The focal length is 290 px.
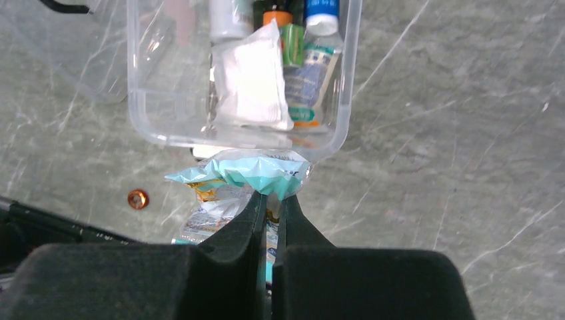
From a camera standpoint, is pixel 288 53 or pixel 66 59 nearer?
pixel 288 53

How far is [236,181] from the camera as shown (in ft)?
0.445

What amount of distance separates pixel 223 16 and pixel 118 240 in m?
0.321

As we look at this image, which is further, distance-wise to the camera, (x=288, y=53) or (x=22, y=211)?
(x=22, y=211)

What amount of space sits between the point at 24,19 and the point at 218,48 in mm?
262

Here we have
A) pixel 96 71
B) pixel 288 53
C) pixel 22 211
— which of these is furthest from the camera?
pixel 22 211

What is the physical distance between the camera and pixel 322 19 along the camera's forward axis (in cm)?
25.6

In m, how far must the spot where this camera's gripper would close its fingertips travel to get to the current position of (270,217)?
0.046

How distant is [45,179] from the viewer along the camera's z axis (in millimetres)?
391

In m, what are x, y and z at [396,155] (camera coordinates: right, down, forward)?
(0.117, -0.003, 0.313)

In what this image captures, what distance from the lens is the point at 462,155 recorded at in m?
0.302

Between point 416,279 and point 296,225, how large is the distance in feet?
0.215

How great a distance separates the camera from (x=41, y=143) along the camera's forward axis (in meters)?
0.382

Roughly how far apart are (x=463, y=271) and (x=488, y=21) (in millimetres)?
264

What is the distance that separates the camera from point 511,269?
12.41 inches

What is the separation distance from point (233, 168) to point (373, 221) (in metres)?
0.242

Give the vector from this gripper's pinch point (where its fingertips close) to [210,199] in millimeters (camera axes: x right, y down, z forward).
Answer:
(-34, 3, 1)

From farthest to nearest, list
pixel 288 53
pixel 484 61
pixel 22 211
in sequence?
pixel 22 211
pixel 484 61
pixel 288 53

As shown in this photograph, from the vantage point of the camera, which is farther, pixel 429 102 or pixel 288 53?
pixel 429 102

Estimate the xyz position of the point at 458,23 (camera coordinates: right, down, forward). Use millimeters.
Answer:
(168, -133, 281)

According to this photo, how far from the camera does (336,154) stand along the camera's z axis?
0.322 m

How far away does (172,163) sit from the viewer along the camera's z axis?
0.356 m

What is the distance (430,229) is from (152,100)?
31.0cm

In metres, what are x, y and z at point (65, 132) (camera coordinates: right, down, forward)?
(-0.289, -0.034, 0.373)

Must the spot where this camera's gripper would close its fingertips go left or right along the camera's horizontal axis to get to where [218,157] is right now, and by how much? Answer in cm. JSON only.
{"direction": "left", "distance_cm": 2.7}

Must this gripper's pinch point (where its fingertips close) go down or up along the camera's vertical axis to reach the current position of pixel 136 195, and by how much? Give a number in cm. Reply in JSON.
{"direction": "down", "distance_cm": 2.9}

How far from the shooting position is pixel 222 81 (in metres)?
0.300
